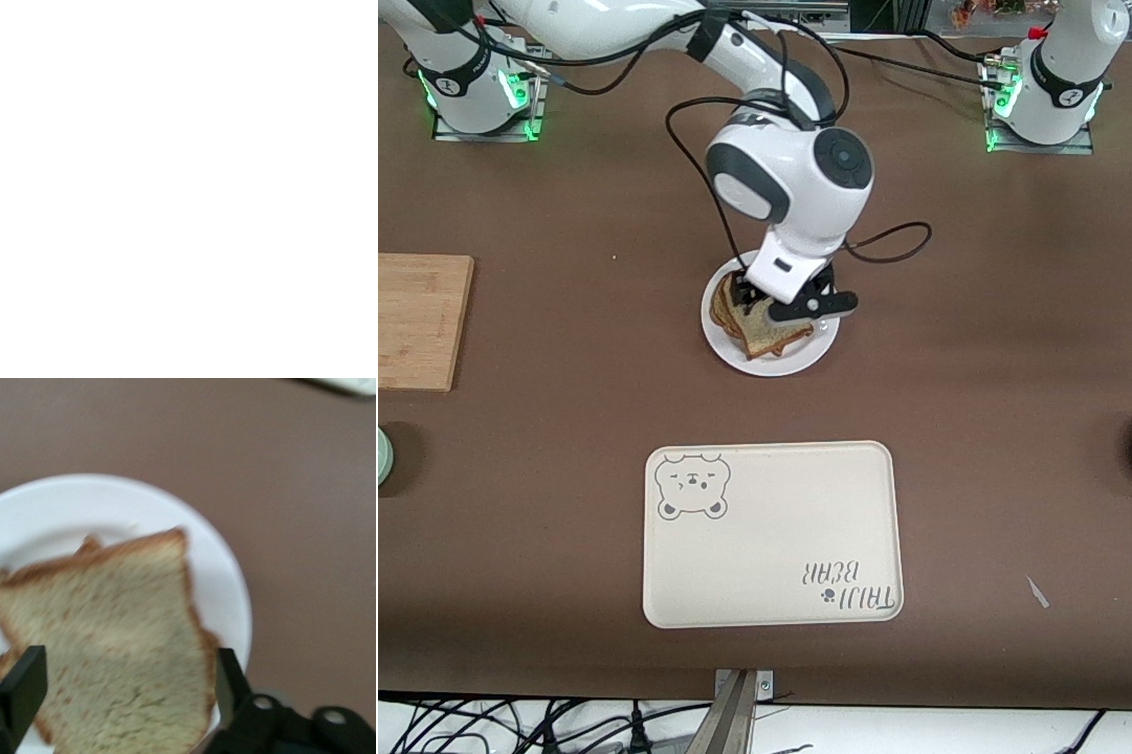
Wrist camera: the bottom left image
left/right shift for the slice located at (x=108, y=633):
left: 1.6 cm
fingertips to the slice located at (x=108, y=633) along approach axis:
4.1 cm
